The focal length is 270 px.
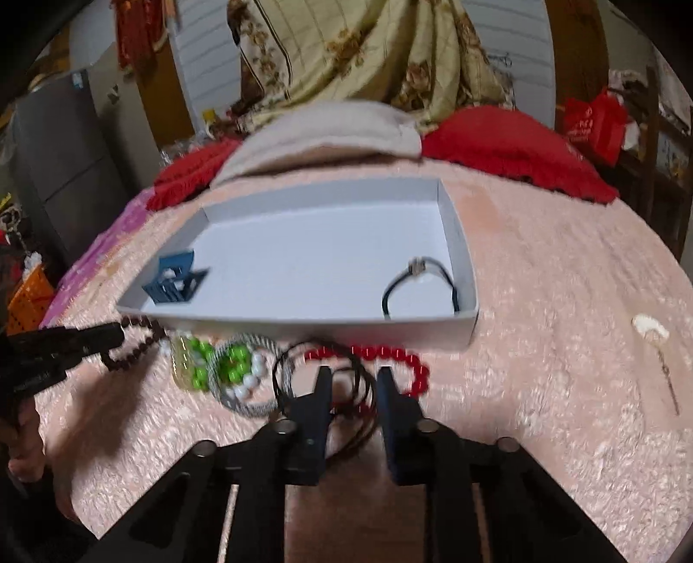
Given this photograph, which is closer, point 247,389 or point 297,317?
point 247,389

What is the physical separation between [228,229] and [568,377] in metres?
0.393

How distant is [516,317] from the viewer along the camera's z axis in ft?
0.530

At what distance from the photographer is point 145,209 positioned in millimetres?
594

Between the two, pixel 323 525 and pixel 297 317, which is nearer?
pixel 323 525

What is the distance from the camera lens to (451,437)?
0.225 ft

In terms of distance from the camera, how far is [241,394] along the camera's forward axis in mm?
152

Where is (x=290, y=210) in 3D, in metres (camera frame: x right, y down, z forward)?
(-0.075, -0.126, 0.323)

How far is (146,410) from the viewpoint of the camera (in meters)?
0.154

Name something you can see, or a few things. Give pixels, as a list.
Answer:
- red bead bracelet (390, 360)
- pale shell (650, 334)

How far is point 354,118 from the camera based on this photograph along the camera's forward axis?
37.4 centimetres

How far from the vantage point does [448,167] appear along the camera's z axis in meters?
0.365

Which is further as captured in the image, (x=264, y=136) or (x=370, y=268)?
(x=264, y=136)

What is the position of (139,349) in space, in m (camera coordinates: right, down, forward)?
(-0.193, 0.038, 0.189)

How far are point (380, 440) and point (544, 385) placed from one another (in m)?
0.103

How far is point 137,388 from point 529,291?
334 millimetres

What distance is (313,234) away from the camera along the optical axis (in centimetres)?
27.2

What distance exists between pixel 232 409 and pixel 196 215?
313 mm
